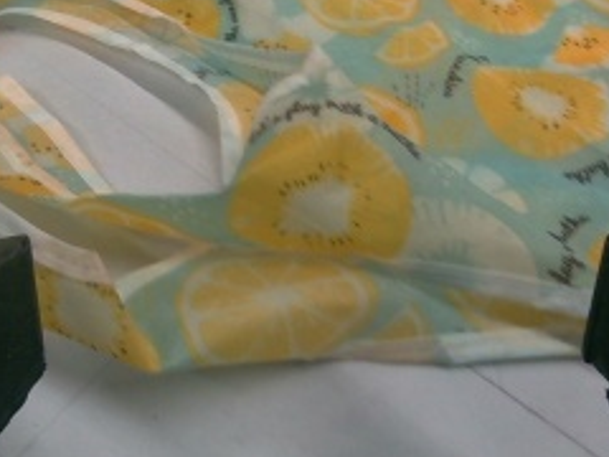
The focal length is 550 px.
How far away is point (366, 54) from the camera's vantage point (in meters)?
0.216

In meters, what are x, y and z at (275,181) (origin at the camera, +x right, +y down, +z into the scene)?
(-0.008, -0.012, 0.138)

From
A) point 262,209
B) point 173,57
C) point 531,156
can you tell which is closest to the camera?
point 262,209

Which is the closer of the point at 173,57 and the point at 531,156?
the point at 531,156

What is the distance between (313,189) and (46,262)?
66 mm

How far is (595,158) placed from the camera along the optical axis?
18.6cm

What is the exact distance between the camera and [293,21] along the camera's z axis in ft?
0.727

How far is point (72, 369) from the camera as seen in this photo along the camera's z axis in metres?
0.153

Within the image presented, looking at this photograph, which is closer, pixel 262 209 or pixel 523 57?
pixel 262 209

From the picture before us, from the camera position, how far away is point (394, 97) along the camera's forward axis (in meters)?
0.206

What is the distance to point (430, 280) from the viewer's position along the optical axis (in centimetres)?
15.0

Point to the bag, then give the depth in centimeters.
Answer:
(333, 194), 14.1 centimeters

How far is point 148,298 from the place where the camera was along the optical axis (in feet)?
0.451

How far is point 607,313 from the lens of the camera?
91 millimetres

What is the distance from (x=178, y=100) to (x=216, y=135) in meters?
0.023

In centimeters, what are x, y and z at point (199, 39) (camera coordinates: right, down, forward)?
(-4.1, -7.3, 20.9)

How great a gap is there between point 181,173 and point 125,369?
6.9 centimetres
